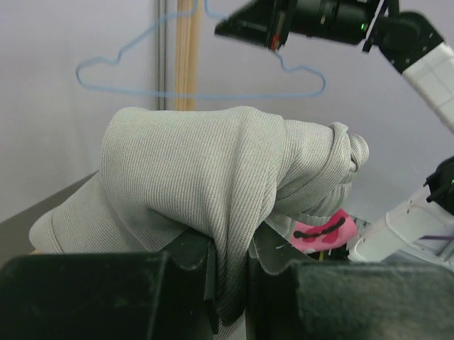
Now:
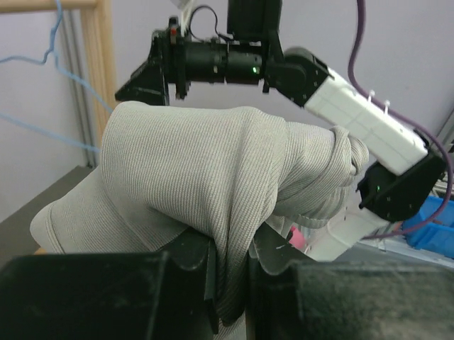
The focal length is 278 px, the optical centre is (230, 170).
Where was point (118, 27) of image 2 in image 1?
[204, 17]
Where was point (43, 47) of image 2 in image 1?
[140, 33]
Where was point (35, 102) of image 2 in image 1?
[126, 79]
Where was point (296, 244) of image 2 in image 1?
[347, 230]
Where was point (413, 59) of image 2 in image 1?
out of view
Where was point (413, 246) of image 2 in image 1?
out of view
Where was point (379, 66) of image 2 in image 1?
out of view
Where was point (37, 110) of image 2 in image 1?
[127, 86]
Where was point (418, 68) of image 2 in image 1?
out of view
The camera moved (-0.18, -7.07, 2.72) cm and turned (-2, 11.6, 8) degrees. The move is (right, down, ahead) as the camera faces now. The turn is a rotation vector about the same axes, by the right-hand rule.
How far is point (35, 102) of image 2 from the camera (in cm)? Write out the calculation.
Same point in image 1: (126, 79)
Lens distortion: small
Corrected for the turn = (126, 79) rotated by (2, -11.6, -8) degrees = (39, 79)
Disparity in y = 79 - 102 = -23 px
Pixels from centre = 79 - 170 = -91 px
Depth = (focal length × move down - pixels from centre × move ahead) / disparity = (278 × (-7.07) - (-91) × 2.72) / (-23) = (-1965.46 - (-247.52)) / (-23) = -1717.94 / (-23) = 74.7 cm
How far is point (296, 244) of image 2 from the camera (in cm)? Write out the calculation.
Same point in image 1: (347, 230)
Lens distortion: small
Corrected for the turn = (347, 230) rotated by (2, -11.6, -8) degrees = (291, 205)
Disparity in y = 205 - 244 = -39 px
Pixels from centre = 205 - 170 = 35 px
Depth = (focal length × move down - pixels from centre × move ahead) / disparity = (278 × (-7.07) - 35 × 2.72) / (-39) = (-1965.46 - 95.2) / (-39) = -2060.66 / (-39) = 52.8 cm
